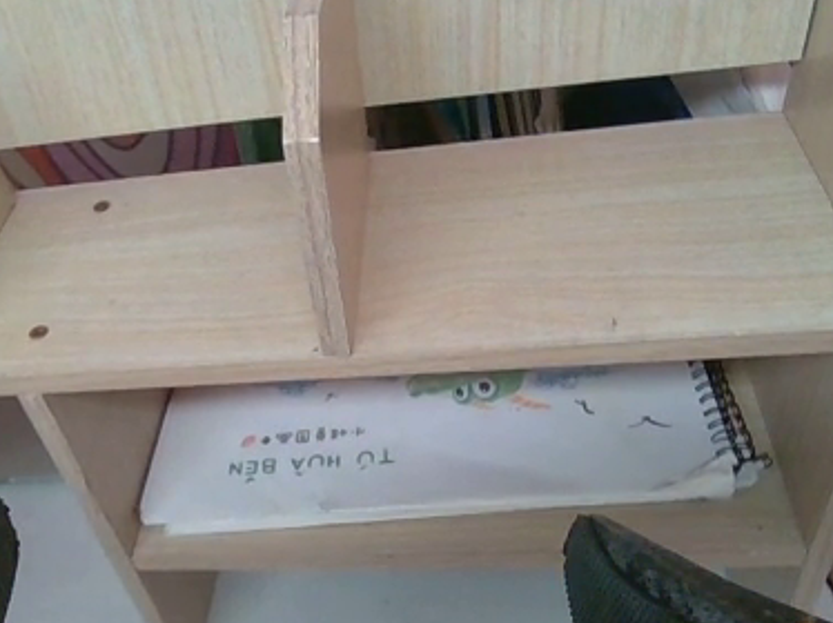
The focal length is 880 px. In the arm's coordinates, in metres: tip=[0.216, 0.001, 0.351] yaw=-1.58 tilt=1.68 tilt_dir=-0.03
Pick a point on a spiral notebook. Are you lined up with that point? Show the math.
Spiral notebook: at (353, 450)
Going straight down, the gripper lands: below the image
Gap right in the image ~ -0.010 m
Gap up in the image ~ 0.214 m
Image right, in the arm's axes = (cos(yaw), sin(yaw)) = (cos(-1.58), sin(-1.58)) = (-0.009, -1.000)
Image up, in the arm's axes = (-sin(yaw), cos(yaw)) = (1.000, -0.009)
Move = gap right * image right + gap up * image up = -0.010 * (-0.009, -1.000) + 0.214 * (1.000, -0.009) = (0.214, 0.008) m
Goal = tip + move = (0.216, 0.001) + (0.214, 0.008) = (0.430, 0.009) m
Length of the move = sqrt(0.214**2 + 0.008**2) = 0.214 m
Lined up (within 0.02 m)? 0.214 >= 0.02, so no
